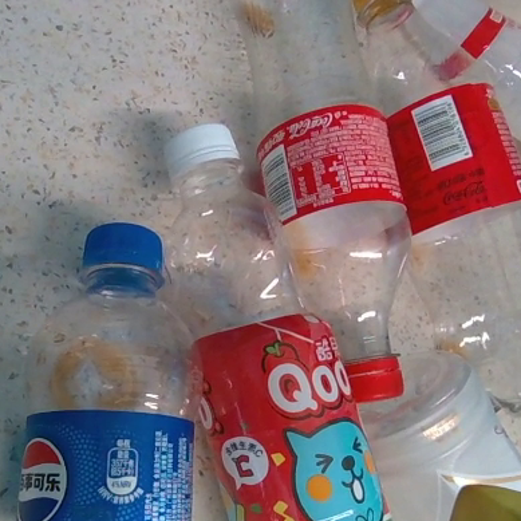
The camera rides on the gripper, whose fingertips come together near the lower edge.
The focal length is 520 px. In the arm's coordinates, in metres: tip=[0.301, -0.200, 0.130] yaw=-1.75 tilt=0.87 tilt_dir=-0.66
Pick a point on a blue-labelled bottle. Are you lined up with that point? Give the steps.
Blue-labelled bottle: at (110, 469)
Going straight down, the gripper lands at: (90, 495)
Error right in the picture: about 0.005 m
Error up in the picture: about 0.007 m
Picture right, in the arm's axes = (cos(yaw), sin(yaw)) = (cos(-1.75), sin(-1.75)) = (-0.178, -0.984)
Picture up, in the arm's axes = (-sin(yaw), cos(yaw)) = (0.984, -0.178)
Move = error right * picture right + error up * picture up = 0.005 * (-0.178, -0.984) + 0.007 * (0.984, -0.178) = (0.006, -0.006) m
New position = tip + move = (0.301, -0.200) + (0.006, -0.006) = (0.307, -0.206) m
Length of the move = sqrt(0.006^2 + (-0.006)^2) = 0.008 m
Lined up (within 0.02 m)? 0.008 < 0.02, so yes
